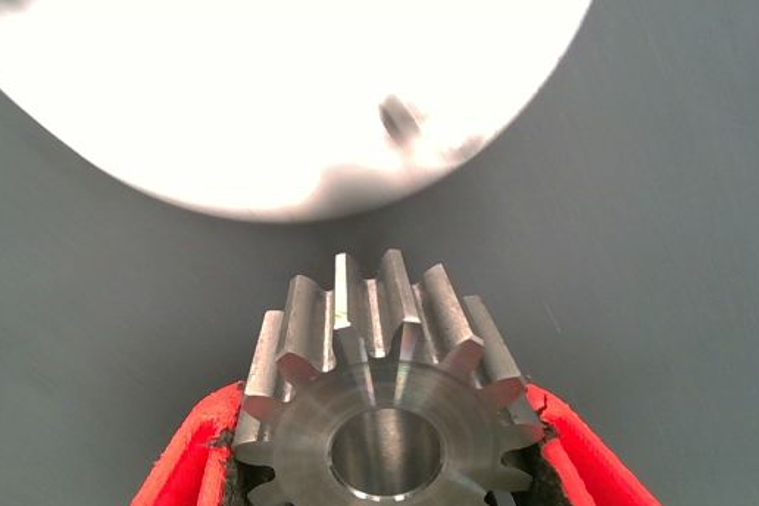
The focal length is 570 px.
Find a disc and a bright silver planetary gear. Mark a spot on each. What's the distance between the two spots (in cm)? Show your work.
Disc: at (312, 88), depth ≈ 11.5 cm
Bright silver planetary gear: at (387, 412), depth ≈ 7.7 cm
Difference in the image plane ≈ 5.7 cm
Depth difference = 11.5 - 7.7 = 3.8 cm
Distance = sqrt(difference in the image plane^2 + depth difference^2) = sqrt(5.7^2 + 3.8^2) = 6.9 cm
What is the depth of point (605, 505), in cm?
6.9
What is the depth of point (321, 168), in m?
0.121
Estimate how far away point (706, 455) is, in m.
0.159
